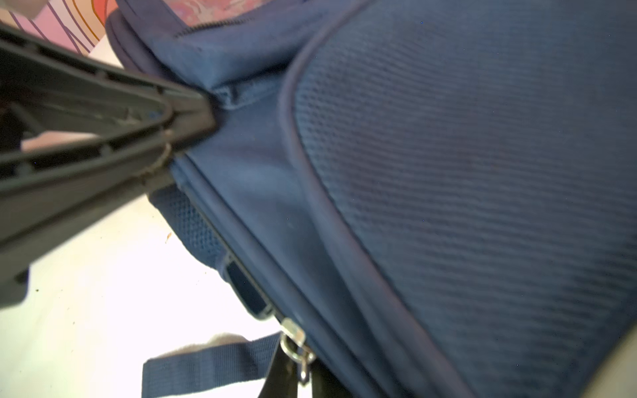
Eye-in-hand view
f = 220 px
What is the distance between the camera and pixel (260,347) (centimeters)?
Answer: 17
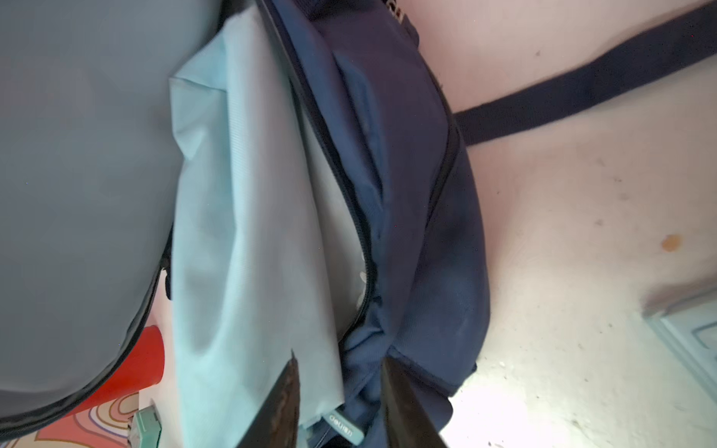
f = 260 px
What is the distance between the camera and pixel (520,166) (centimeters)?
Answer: 18
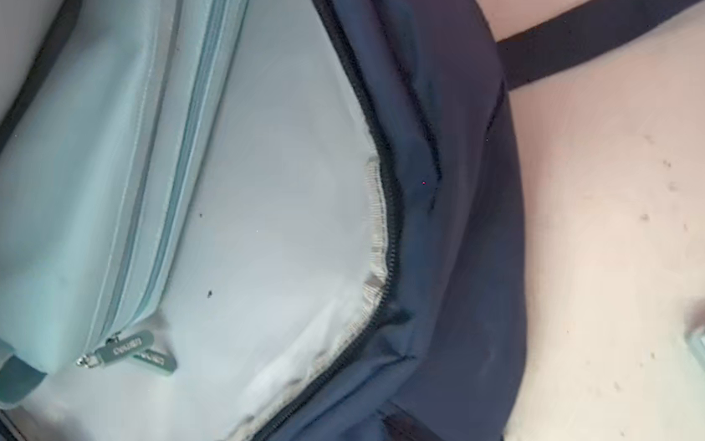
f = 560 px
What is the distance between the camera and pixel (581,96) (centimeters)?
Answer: 26
